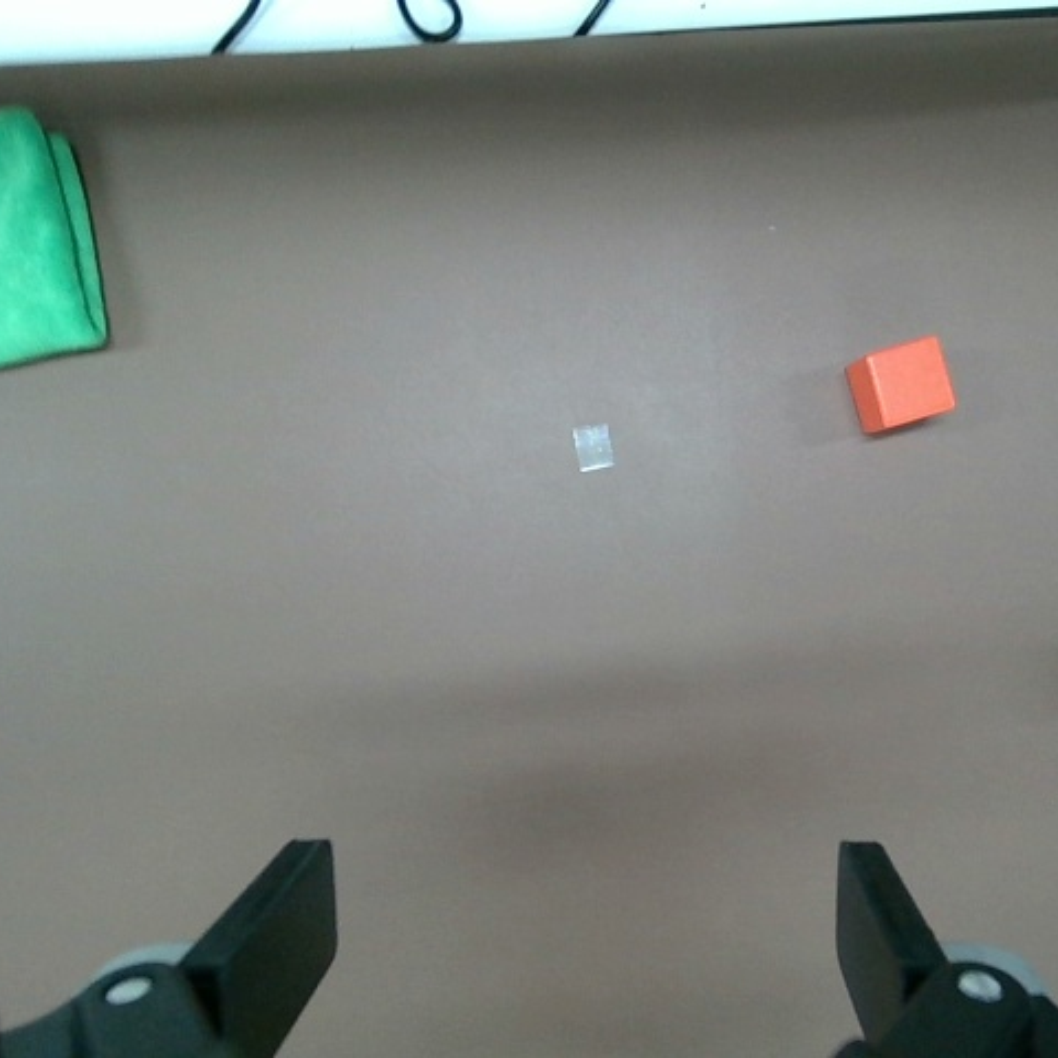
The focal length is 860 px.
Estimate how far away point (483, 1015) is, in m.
0.603
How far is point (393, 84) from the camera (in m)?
0.584
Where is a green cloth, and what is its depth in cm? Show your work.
Position in the image: (7, 243)
Edge pixels: (18, 109), (18, 364)
Size in pixels = 364 - 109 = 255 px
Actual size ≈ 16.4 cm
Depth = focal length · actual size / size in pixels = 860 · 16.4 / 255 = 55.3 cm
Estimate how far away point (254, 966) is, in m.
0.119
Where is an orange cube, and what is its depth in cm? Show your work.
Position in the image: (900, 384)
Edge pixels: (852, 402), (948, 370)
Size in pixels = √((948 - 852)² + (402 - 370)²) = 101 px
Actual size ≈ 6.6 cm
Depth = focal length · actual size / size in pixels = 860 · 6.6 / 101 = 56.2 cm
